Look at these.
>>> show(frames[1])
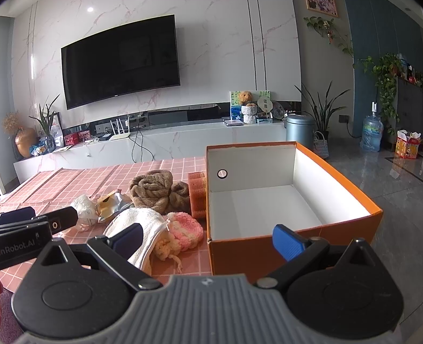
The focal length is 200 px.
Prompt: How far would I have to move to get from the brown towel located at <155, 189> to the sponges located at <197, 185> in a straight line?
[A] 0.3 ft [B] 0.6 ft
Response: A

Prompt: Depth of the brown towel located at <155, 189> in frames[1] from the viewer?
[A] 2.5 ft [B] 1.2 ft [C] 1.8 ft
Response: B

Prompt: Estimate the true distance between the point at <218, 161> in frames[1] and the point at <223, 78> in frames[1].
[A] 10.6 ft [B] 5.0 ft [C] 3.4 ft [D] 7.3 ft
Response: B

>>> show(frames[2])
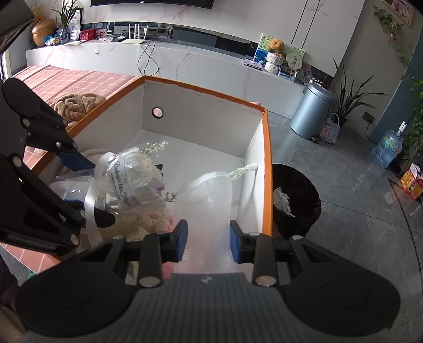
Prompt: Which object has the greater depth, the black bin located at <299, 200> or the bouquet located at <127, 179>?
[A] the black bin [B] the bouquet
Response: A

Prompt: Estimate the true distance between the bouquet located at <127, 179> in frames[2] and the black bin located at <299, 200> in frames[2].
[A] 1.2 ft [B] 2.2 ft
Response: B

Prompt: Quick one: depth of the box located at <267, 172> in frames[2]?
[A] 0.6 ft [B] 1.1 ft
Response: A

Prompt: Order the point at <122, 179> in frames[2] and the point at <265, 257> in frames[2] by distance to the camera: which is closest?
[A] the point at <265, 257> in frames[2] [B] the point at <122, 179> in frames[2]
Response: A

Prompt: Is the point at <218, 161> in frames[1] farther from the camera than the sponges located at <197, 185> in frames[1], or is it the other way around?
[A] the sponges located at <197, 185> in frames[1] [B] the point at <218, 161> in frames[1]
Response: B

